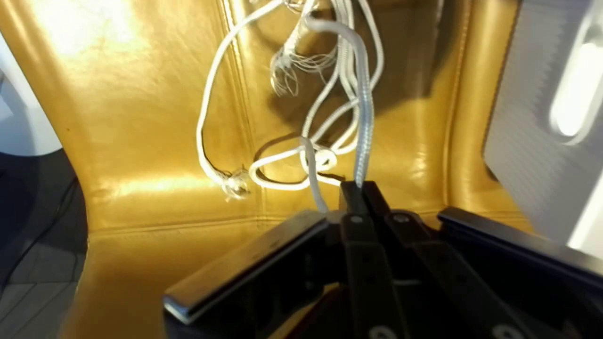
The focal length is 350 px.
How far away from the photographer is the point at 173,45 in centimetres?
33.8

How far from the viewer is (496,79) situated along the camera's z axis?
0.323 meters

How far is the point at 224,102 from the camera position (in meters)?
0.363

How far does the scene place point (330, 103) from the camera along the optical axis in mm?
355

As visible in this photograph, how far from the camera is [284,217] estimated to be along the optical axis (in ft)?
1.357

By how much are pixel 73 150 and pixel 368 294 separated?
409mm

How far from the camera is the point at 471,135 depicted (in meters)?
0.354

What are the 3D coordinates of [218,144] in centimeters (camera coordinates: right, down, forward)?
(-9.2, -2.8, 38.5)

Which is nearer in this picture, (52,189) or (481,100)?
(481,100)

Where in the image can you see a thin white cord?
[365, 99]

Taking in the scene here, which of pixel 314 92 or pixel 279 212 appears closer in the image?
pixel 314 92

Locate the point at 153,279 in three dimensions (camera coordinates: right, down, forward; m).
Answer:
(-0.159, 0.119, 0.372)

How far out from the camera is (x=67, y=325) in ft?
1.102

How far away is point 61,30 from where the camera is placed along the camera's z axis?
33.1cm

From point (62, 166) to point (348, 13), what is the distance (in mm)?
1341

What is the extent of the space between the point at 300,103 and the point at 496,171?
0.204 m

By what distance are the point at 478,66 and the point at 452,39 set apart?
3.6 cm
